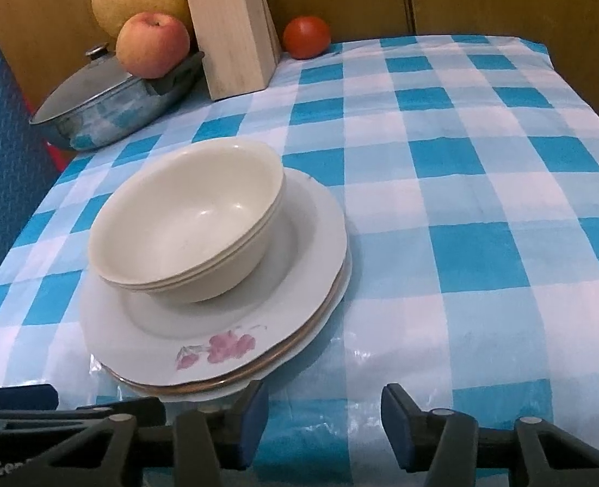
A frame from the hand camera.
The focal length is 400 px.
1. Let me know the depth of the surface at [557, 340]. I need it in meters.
0.182 metres.
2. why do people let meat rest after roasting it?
resting helps the meat hold on to its juices when it's sliced.
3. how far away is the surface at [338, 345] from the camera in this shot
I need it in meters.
0.214 metres.
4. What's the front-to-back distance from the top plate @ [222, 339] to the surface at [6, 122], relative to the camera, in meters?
0.522 metres.
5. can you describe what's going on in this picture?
a robot gripper is reaching over a table with a checked cloth, where pale bowls are stacked on some plates. behind them there's a lidded pan with fruit on top, a light-coloured upright block and a round red tomato-like item.
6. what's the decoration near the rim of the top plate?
a pink flower design
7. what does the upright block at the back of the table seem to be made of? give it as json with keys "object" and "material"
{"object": "upright block", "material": "wood"}
